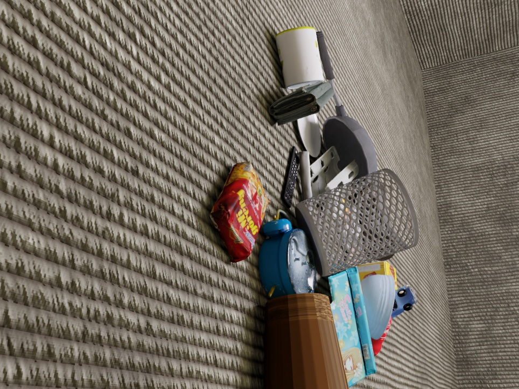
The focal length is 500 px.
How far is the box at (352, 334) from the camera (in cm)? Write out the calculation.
Opposite edges: (341, 271), (362, 379)
True span ≈ 22.3 cm
Span in pixels = √((362 - 341)² + (379 - 271)²) = 110 px
Distance = focal length × true span / span in pixels = 500 × 22.3 / 110 = 101.4 cm
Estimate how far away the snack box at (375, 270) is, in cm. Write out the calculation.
Opposite edges: (357, 266), (397, 276)
True span ≈ 10.7 cm
Span in pixels = √((397 - 357)² + (276 - 266)²) = 41 px
Distance = focal length × true span / span in pixels = 500 × 10.7 / 41 = 130.5 cm
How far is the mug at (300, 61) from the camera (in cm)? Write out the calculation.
Opposite edges: (293, 27), (305, 85)
True span ≈ 11.9 cm
Span in pixels = √((305 - 293)² + (85 - 27)²) = 59 px
Distance = focal length × true span / span in pixels = 500 × 11.9 / 59 = 100.8 cm
